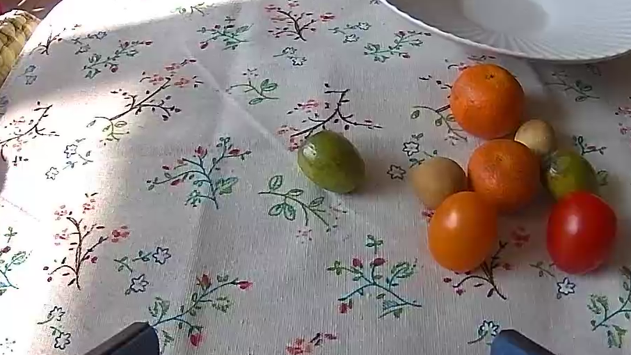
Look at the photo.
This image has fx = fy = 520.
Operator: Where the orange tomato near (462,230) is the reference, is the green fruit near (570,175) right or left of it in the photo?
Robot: Right
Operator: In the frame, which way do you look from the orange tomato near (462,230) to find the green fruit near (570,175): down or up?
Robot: Up
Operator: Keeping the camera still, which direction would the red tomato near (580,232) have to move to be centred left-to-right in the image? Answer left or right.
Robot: Left
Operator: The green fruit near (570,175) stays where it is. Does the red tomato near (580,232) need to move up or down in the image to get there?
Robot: Up
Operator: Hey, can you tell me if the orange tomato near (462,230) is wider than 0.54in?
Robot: Yes
